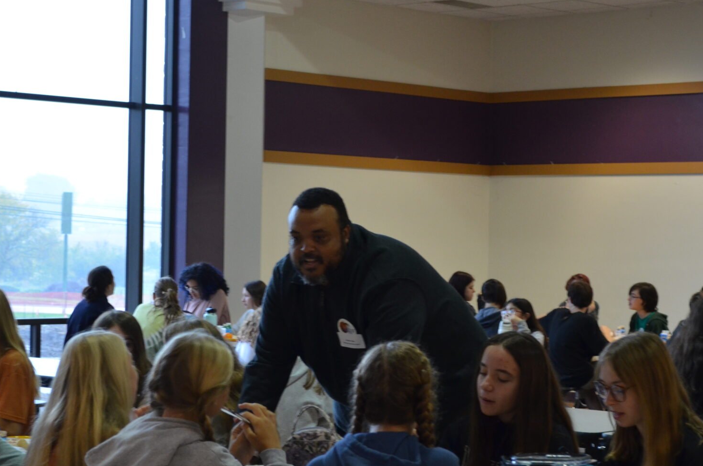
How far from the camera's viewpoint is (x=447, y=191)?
12.3 m

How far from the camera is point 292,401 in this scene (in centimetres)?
483

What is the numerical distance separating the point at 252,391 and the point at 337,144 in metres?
8.19

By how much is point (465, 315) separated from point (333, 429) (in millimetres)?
639

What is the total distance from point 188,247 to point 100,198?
0.89 meters

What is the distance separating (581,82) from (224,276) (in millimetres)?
4298

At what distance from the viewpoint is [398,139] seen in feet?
39.1

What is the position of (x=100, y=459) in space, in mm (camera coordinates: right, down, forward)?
(-593, 534, 2696)

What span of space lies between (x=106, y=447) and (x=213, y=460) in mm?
273

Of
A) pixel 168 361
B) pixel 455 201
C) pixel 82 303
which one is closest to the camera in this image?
pixel 168 361

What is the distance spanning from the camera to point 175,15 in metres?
10.5

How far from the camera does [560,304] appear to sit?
11703 millimetres

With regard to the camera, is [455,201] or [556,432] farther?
[455,201]

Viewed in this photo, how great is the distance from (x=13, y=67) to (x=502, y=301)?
461 centimetres

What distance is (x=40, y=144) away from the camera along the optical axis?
9953mm

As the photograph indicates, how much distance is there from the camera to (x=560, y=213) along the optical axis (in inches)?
474

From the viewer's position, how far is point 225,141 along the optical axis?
1057cm

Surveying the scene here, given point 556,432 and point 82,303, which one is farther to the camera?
point 82,303

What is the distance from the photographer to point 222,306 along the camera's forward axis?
8.47 meters

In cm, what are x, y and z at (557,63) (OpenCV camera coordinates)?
(218, -180, 1209)

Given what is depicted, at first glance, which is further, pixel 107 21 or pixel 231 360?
pixel 107 21

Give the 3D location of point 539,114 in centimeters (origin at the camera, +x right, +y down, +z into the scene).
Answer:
(202, -127, 1224)

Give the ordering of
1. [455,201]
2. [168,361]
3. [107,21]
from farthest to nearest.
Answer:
[455,201], [107,21], [168,361]
